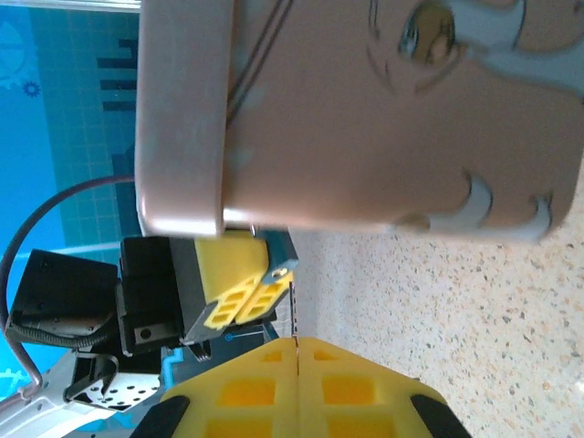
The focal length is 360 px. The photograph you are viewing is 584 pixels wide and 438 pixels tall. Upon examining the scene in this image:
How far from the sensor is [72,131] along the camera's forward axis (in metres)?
0.722

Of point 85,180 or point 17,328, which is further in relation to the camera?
point 85,180

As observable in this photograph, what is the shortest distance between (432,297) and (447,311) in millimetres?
15

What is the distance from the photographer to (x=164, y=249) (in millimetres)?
217

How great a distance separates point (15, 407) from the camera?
0.331 meters

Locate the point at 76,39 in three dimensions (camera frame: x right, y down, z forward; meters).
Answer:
(-0.433, -0.365, 0.705)

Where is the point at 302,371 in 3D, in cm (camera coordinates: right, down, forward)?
(0.2, 3.0, 7.2)

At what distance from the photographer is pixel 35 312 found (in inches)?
9.37

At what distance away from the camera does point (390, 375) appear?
70 millimetres

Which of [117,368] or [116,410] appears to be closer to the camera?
[117,368]

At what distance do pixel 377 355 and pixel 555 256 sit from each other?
0.189 m

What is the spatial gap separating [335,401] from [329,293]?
0.330 m

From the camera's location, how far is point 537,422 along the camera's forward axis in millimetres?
155

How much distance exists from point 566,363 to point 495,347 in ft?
0.117

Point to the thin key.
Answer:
(294, 315)

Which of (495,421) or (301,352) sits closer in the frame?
(301,352)

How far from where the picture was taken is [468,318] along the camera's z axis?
191 mm

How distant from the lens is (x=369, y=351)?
31.4cm
